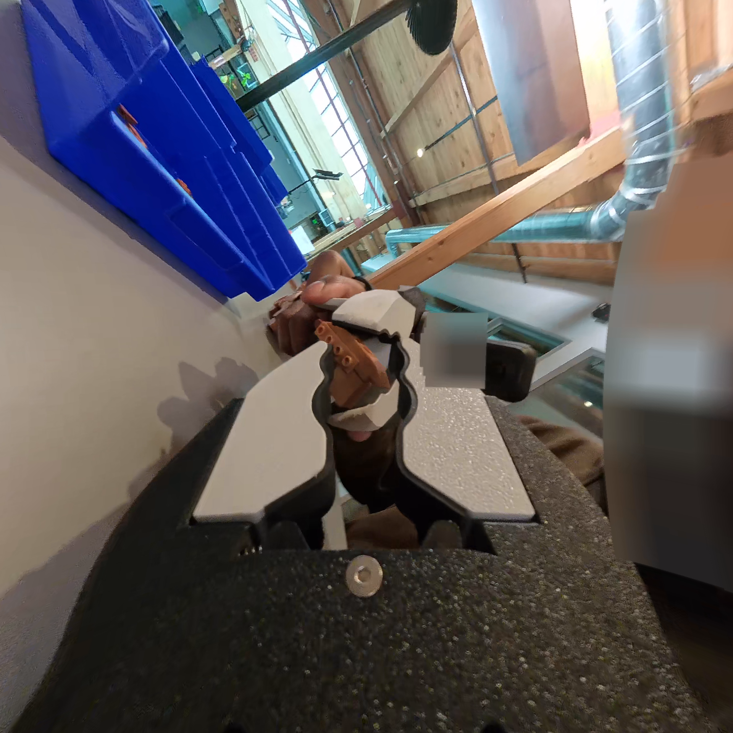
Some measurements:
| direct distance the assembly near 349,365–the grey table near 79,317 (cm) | 13.2 |
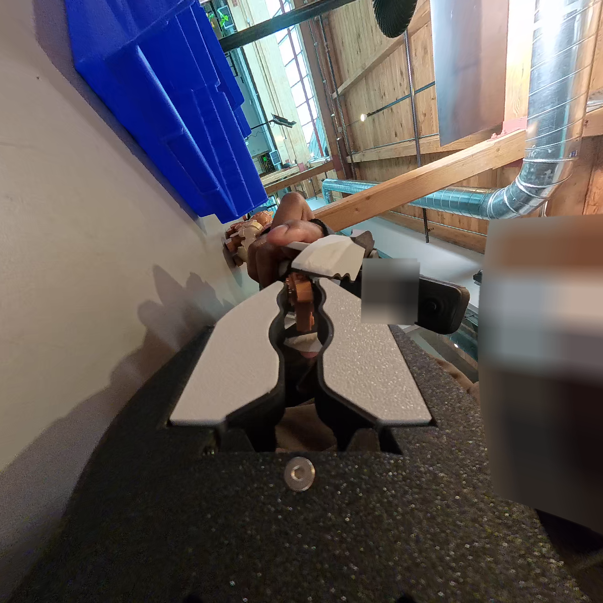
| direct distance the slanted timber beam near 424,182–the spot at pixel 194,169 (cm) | 199.2 |
